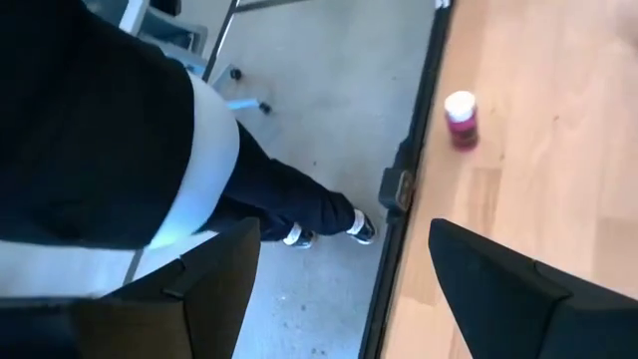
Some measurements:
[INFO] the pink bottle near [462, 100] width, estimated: 3.1 centimetres
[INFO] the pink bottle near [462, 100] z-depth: 34.5 centimetres
